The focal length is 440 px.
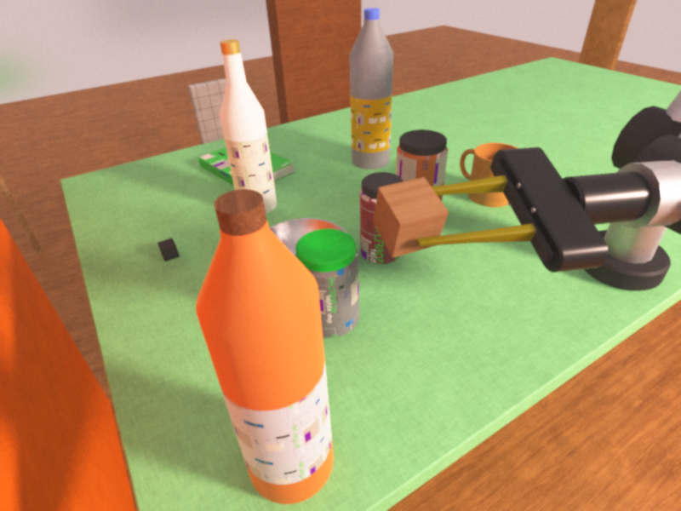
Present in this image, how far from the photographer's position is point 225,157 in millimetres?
1011

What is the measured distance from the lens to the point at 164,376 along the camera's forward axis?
1.804ft

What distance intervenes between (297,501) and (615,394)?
131.5 centimetres

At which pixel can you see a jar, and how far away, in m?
(333,278), 0.522 m

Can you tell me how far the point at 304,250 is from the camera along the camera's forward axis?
0.532m

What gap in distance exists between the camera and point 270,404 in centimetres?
32.5

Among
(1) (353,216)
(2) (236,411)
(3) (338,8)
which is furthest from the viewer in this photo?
(3) (338,8)

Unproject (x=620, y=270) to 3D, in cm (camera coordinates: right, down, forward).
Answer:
(40.1, 2.1, 62.9)

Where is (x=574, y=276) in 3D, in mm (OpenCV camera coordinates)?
(358, 32, 673)

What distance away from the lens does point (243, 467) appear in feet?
1.489

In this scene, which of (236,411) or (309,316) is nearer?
(309,316)

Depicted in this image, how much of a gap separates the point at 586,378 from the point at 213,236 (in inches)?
50.17

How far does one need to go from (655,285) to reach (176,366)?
678 millimetres

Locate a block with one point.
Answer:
(408, 215)

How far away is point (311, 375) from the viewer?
0.333m

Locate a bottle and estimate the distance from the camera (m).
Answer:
(245,129), 0.746 m

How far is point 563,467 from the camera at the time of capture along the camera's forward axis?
119.3cm

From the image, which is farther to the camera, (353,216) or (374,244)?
(353,216)

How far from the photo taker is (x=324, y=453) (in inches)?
16.16

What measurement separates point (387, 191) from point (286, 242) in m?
0.360
